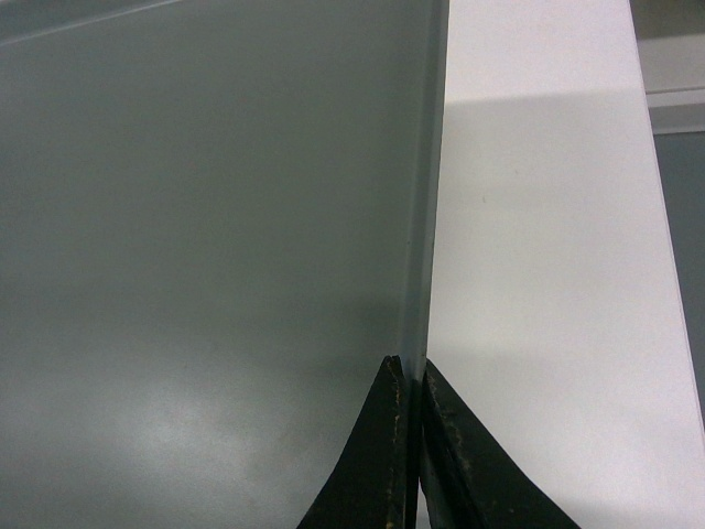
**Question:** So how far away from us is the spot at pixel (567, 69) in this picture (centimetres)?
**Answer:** approx. 30.0 cm

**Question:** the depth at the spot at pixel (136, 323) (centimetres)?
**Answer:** approx. 13.6 cm

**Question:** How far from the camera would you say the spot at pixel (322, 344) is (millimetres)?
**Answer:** approx. 116 mm

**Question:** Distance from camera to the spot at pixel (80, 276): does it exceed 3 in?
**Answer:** yep

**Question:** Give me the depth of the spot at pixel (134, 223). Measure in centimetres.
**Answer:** approx. 15.4 cm

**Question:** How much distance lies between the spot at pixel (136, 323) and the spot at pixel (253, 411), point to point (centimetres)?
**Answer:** approx. 5.2 cm

